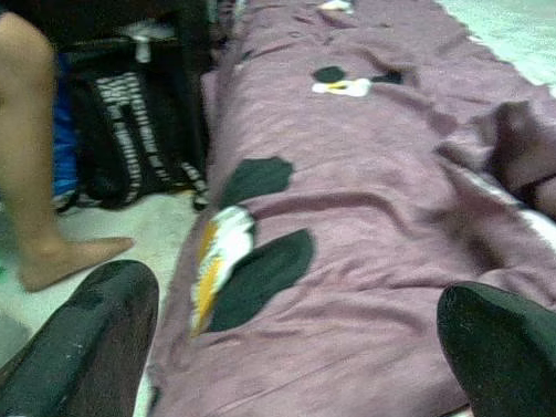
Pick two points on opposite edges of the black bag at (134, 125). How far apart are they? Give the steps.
Actual size: about 37.3 cm
Edge pixels: (124, 36), (143, 194)
Apparent size = sqrt((143 - 124)^2 + (194 - 36)^2) = 159 px
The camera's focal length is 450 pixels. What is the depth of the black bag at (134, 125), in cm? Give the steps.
Depth = focal length * actual size / apparent size = 450 * 37.3 / 159 = 105.6 cm
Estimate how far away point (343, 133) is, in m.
0.512
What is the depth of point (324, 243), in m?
0.333
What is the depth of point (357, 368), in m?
0.211
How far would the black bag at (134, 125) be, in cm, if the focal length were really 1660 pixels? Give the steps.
Depth = focal length * actual size / apparent size = 1660 * 37.3 / 159 = 389.4 cm
